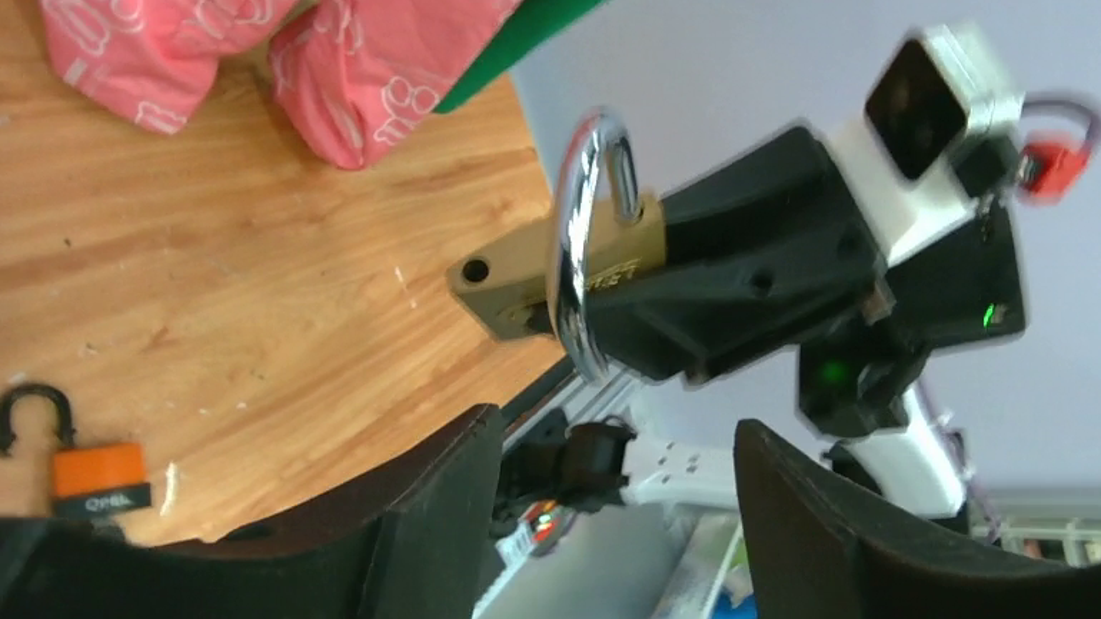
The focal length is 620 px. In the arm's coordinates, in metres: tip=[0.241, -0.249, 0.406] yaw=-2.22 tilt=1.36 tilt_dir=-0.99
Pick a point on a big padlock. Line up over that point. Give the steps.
Big padlock: pixel (99, 473)
Where the gripper would land: (54, 472)
Offset right in the image ≈ 0.019 m
Offset up in the image ≈ 0.000 m
Image right, in the arm's axes = (cos(yaw), sin(yaw)) = (cos(-2.22), sin(-2.22)) = (-0.605, -0.797)
Image up, in the arm's axes = (-sin(yaw), cos(yaw)) = (0.797, -0.605)
Move = offset right · image right + offset up · image up = 0.019 · (-0.605, -0.797) + 0.000 · (0.797, -0.605) = (-0.011, -0.015) m
New position = tip + move = (0.241, -0.249) + (-0.011, -0.015) = (0.230, -0.264) m
Distance to move = √((-0.011)² + (-0.015)²) = 0.019 m
Lined up already (within 0.02 m)? 0.019 < 0.02, so yes
